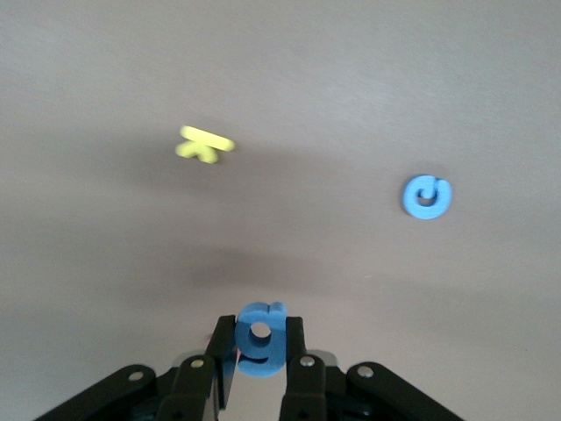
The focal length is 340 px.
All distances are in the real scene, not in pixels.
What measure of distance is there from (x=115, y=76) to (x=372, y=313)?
259 millimetres

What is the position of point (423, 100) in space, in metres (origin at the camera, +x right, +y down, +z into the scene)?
(0.096, -0.076, 0.229)

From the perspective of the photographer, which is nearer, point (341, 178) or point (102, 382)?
point (102, 382)

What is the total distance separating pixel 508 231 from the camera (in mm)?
247

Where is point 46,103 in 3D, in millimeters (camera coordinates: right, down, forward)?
(-170, -78, 242)

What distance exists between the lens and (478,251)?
0.25 metres

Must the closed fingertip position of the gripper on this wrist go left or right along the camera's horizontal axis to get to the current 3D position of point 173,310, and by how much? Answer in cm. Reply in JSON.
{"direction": "left", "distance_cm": 7.8}

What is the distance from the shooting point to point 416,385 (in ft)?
0.92

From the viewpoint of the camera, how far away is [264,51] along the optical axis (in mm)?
227

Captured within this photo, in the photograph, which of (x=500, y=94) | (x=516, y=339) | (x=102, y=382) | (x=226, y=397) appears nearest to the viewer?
(x=102, y=382)

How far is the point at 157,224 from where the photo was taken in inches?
10.20

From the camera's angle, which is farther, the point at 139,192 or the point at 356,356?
the point at 356,356

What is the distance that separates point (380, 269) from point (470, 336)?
93 millimetres

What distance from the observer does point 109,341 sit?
11.24 inches

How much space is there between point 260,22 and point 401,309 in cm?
23.2

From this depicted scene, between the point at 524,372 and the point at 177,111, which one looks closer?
the point at 177,111

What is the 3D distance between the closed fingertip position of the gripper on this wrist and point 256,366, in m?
0.01

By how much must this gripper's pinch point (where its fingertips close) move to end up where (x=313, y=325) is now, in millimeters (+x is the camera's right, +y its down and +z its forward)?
(36, 32, 109)

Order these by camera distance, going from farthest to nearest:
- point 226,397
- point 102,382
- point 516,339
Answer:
point 516,339, point 226,397, point 102,382

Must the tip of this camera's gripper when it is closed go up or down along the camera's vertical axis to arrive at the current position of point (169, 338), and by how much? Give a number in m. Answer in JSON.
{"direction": "down", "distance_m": 0.046}

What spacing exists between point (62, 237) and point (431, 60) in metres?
0.30

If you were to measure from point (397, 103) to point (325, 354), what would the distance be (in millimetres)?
188

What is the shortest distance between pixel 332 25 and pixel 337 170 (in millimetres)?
95

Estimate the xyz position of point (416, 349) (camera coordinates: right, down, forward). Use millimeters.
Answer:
(109, 111, 273)

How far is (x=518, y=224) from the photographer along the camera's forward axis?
24.5cm

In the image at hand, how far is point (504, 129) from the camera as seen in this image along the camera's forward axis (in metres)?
0.23

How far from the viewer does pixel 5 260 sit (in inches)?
10.74
